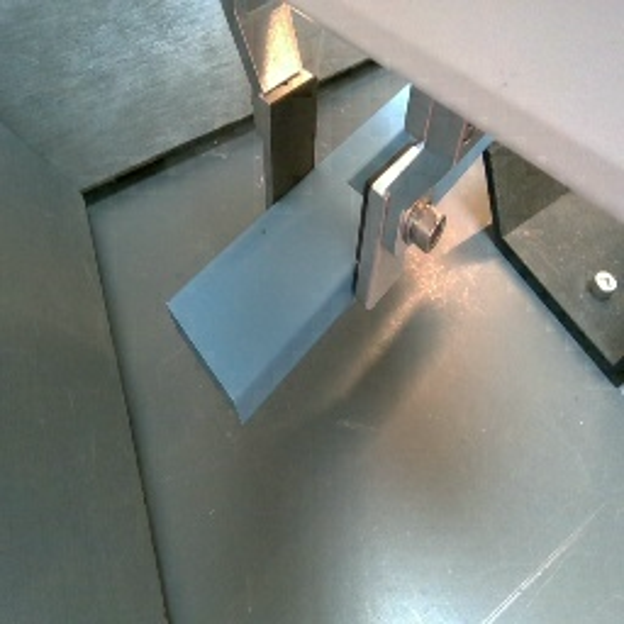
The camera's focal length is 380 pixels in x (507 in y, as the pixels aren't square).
Please give distance of the surface at (330, 310) from the surface at (276, 496). In inches, please. 2.6 in
Compute the depth of the surface at (162, 561) in camera coordinates. In inches, please. 6.0 in
What's the distance to the surface at (49, 332) from the camera position? In inches, please. 6.5 in
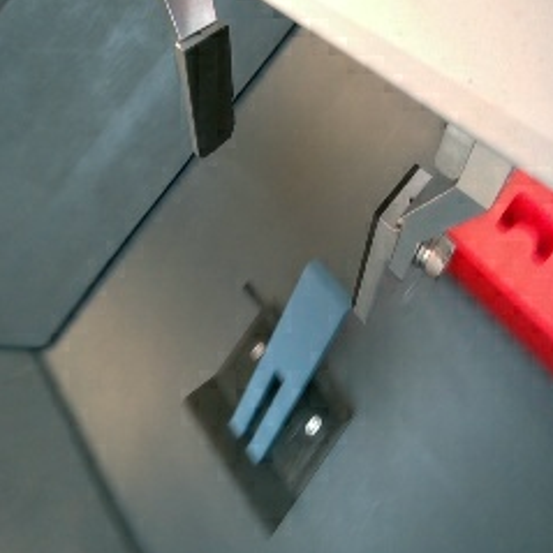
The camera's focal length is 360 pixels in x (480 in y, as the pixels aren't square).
Please give distance of the surface at (452, 477) from the surface at (241, 72). In inches, please. 15.2 in
Compute the depth of the surface at (123, 463) in camera coordinates. In inches, please. 14.8 in
What's the distance to the surface at (382, 28) from the camera position? In inches, please. 3.1 in
